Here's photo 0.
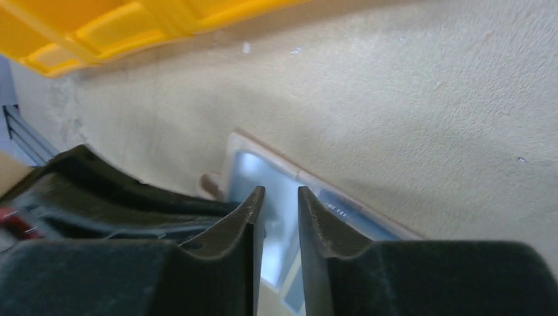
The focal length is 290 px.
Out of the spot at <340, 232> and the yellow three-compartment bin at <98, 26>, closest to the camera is the spot at <340, 232>.
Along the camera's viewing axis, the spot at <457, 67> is 12cm out.
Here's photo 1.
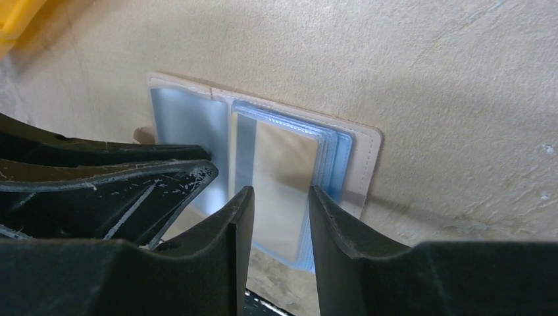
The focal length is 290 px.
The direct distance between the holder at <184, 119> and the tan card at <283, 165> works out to 8cm.
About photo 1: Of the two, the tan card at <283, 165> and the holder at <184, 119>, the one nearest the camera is the tan card.
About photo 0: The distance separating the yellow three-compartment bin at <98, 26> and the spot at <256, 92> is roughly 11cm.
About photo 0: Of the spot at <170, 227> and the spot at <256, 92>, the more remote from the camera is the spot at <256, 92>.
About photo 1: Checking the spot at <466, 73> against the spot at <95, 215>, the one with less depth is the spot at <466, 73>.
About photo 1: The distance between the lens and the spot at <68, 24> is 22cm.
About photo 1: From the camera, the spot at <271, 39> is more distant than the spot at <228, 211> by 4cm.
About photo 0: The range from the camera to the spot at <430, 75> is 13cm.
